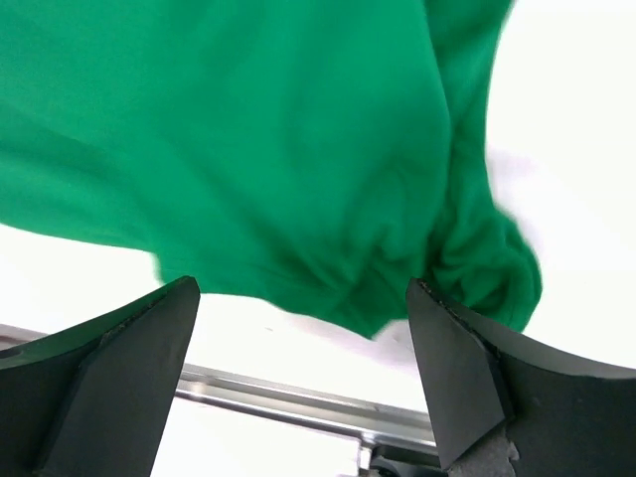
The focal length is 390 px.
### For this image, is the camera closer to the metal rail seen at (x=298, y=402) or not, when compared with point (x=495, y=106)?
No.

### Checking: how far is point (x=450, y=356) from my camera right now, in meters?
0.103 m.

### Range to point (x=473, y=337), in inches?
3.5 in.

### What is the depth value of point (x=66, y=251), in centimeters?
26.2 cm.

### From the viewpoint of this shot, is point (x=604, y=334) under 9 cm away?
No.

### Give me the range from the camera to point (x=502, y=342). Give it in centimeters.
8.6 cm.

